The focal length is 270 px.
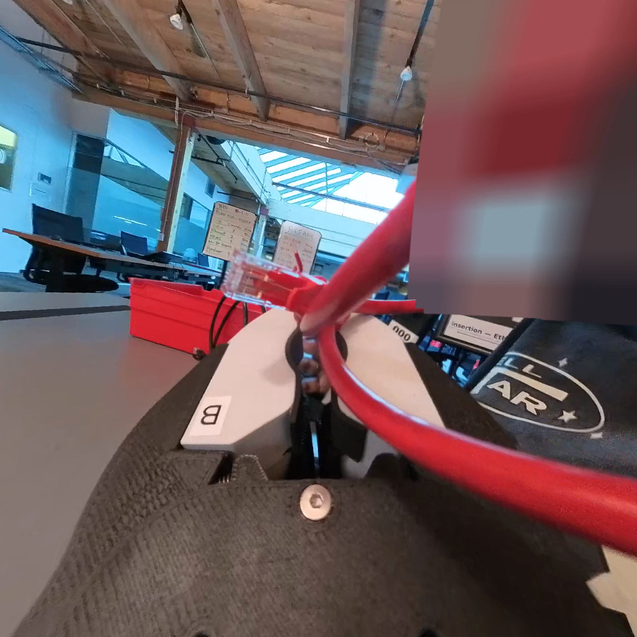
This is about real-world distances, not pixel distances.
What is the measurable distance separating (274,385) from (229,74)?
5.119 m

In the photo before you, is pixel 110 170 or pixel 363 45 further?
pixel 110 170

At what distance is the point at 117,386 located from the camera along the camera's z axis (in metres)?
0.304

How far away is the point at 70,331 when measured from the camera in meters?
0.437

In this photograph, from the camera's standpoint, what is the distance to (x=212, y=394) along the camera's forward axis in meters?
0.076

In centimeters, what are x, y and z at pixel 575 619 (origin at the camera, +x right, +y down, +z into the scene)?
(3.7, 4.3, 3.8)

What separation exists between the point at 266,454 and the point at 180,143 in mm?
5525

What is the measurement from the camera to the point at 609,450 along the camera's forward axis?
15.4 centimetres

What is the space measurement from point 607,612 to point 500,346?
0.250 metres

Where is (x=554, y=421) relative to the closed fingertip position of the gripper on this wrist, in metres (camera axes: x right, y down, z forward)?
(0.168, 0.083, 0.046)

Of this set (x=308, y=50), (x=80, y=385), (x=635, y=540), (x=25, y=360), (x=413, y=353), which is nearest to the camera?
(x=635, y=540)

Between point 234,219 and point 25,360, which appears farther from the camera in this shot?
point 234,219

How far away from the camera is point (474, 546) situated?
0.144ft

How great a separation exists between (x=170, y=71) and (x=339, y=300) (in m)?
5.299

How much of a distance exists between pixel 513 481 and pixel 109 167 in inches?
252.48

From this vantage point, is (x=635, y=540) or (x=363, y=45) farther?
(x=363, y=45)

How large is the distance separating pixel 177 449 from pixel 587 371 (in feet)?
0.894

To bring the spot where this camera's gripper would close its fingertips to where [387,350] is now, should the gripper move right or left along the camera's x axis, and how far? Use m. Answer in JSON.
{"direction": "right", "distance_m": 0.024}

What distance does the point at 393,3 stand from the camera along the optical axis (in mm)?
2335

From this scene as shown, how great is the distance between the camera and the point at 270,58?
3.266 metres

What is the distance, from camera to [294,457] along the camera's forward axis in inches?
7.82

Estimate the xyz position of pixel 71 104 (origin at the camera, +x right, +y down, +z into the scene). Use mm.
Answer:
(-3947, -3412, 4265)

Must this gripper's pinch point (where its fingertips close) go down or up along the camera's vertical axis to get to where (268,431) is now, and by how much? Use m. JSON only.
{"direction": "down", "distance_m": 0.038}

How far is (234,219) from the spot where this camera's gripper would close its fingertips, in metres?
1.630

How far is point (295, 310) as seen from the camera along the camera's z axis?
88 millimetres

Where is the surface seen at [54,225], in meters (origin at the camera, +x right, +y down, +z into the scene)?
(-2.394, -0.843, 2.421)

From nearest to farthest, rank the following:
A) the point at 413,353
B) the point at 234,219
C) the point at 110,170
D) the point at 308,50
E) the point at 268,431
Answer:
1. the point at 268,431
2. the point at 413,353
3. the point at 234,219
4. the point at 308,50
5. the point at 110,170
